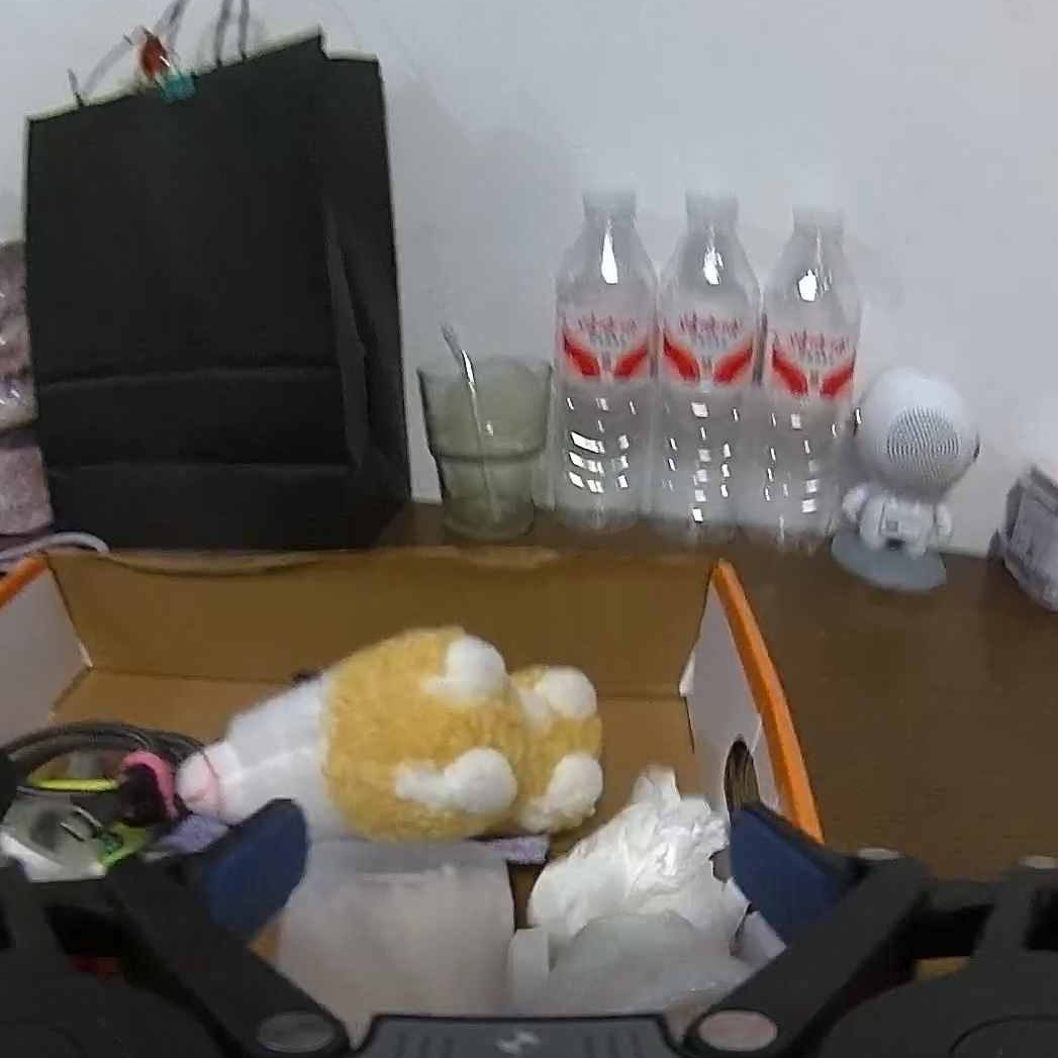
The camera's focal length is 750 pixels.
(1) How wide is the plush toy at pixel (418, 737), so I know how far to open the claw? Report lengths in centimetres. Digits only.
Solution: 5.6
